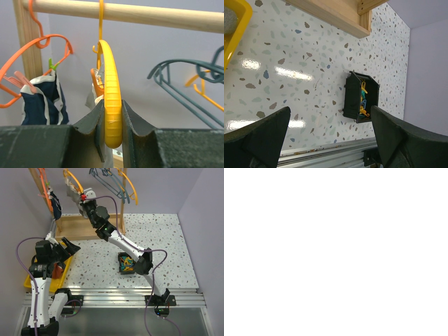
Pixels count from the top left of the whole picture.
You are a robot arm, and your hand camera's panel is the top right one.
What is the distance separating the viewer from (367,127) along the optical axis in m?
0.618

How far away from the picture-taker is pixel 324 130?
1.507 feet

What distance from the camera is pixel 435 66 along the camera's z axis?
79.9cm

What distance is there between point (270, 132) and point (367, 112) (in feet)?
1.597

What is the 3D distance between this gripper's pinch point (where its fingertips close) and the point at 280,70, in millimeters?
266

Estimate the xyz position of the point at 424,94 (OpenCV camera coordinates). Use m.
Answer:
(0.520, 0.058, 0.819)

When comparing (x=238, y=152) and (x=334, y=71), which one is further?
(x=334, y=71)

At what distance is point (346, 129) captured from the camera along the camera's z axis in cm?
52.9

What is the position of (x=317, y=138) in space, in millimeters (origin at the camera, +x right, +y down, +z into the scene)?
(-67, 173, 441)

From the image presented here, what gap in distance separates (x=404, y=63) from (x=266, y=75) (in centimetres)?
82.1

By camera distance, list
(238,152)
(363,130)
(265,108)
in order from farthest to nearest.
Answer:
(363,130) → (265,108) → (238,152)

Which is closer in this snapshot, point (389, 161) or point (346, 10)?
point (389, 161)

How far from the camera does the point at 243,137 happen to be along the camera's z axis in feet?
0.239

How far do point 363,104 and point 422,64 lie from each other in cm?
57.1

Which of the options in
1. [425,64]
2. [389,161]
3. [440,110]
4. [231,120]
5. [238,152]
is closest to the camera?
[238,152]

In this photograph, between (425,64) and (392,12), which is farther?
(425,64)

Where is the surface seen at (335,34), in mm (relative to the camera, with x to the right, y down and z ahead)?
(-9, -181, 490)

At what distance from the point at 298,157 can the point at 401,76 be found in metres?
0.743

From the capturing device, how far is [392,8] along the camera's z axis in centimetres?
76.8

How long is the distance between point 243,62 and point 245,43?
1.78 inches

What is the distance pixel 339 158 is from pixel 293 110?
0.270 meters

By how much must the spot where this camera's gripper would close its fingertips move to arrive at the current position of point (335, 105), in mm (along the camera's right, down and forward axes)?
(-2, 48, 343)

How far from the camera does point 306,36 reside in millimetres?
412

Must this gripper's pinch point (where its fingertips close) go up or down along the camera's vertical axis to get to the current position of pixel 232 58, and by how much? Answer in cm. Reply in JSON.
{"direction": "up", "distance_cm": 8.3}

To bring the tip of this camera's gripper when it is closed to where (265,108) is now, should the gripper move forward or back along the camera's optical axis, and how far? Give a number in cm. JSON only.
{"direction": "forward", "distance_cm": 19.0}

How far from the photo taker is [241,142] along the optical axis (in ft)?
0.234

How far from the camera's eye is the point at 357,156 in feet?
1.883
